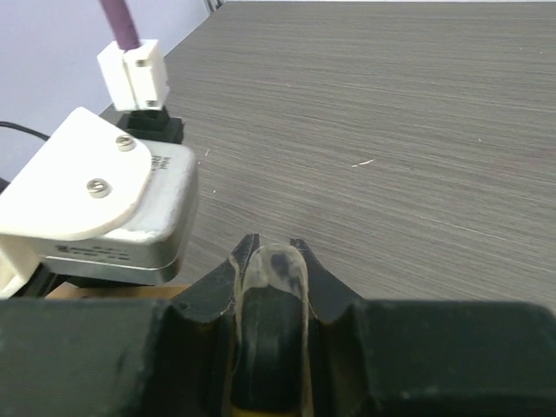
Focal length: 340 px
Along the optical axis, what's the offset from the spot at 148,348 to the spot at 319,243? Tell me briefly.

Just about 27.0 cm.

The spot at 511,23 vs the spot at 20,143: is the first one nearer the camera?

Yes

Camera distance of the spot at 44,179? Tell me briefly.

The camera is 9.1 cm from the spot at 44,179.

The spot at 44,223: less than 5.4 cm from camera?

No

